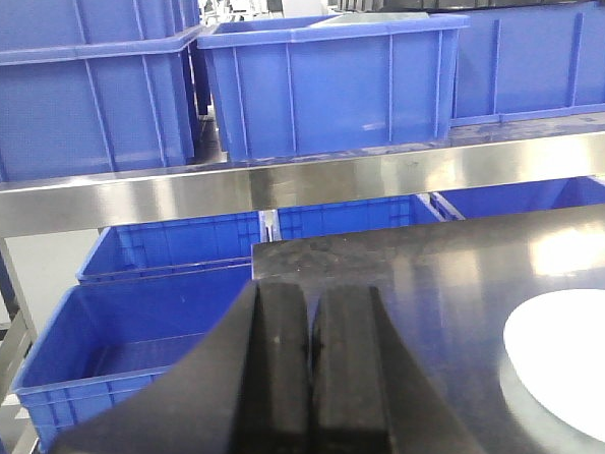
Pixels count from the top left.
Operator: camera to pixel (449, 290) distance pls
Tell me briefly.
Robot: It's about 53.2 cm away.
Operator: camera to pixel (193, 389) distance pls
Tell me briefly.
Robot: It's about 7.4 cm away.
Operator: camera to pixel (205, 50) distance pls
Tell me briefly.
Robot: It's about 63.5 cm away.
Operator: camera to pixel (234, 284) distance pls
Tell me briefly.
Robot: It's about 123.1 cm away.
